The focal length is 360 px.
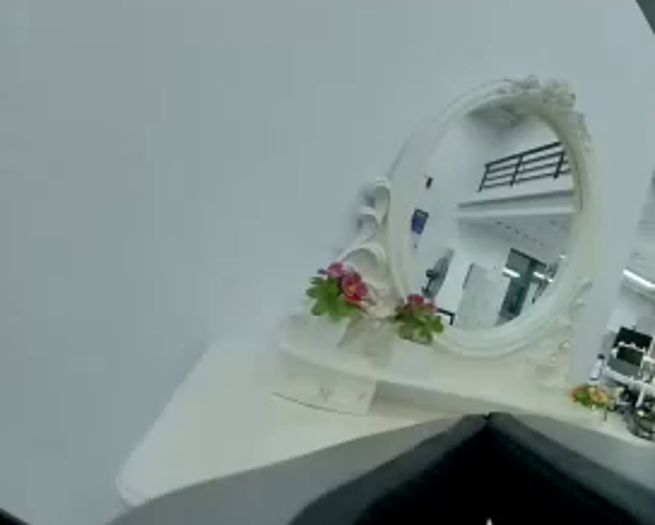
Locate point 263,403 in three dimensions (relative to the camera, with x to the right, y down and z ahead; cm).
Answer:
(-10.7, 21.6, 59.0)

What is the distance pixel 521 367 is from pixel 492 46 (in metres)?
0.78

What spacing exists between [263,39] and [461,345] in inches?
29.26

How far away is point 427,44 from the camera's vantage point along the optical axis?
0.70 m

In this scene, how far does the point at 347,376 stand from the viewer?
24.09 inches

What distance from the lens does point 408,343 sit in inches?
24.07

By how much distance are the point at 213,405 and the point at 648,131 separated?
4.174 feet

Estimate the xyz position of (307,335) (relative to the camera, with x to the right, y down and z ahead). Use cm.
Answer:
(-3.7, 12.5, 65.3)

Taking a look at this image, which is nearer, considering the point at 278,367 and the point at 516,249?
the point at 278,367

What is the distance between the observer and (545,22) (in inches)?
27.85

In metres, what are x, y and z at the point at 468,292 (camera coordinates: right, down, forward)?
(0.321, 0.075, 0.810)

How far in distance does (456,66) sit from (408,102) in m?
0.15

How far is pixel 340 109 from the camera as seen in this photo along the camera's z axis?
71.5 cm

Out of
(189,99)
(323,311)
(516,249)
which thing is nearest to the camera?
(323,311)

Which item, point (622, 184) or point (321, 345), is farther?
point (622, 184)

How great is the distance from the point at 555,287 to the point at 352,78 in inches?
26.59

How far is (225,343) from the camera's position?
2.457 ft

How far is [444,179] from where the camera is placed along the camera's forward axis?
798 mm

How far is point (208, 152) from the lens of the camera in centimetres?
71.2

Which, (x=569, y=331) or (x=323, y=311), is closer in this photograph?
(x=323, y=311)

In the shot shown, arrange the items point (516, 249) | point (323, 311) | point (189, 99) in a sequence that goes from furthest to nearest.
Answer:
point (516, 249) > point (189, 99) > point (323, 311)

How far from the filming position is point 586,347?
778mm

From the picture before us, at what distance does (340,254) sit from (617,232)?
0.76 meters
